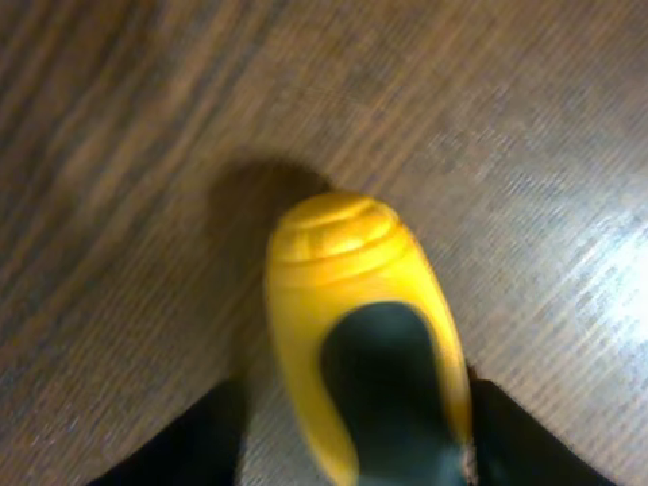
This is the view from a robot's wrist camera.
camera to pixel (371, 212) distance pls
Answer: 6.6 centimetres
What is the depth value of pixel (423, 68)?
Answer: 8.1 centimetres
What's the range from the camera to pixel (227, 218)?
Answer: 9.0 centimetres
What depth would a depth sensor at the camera report for pixel (617, 108)?
Answer: 7.9 centimetres
How far is pixel (463, 234) from where the picture was taken?
Answer: 8.7 centimetres
How far does pixel (585, 282) lie from the point of view of this shot?
Answer: 8.7 centimetres
Please tell me the depth of pixel (362, 134) as seen from the camera.
Answer: 8.4 centimetres
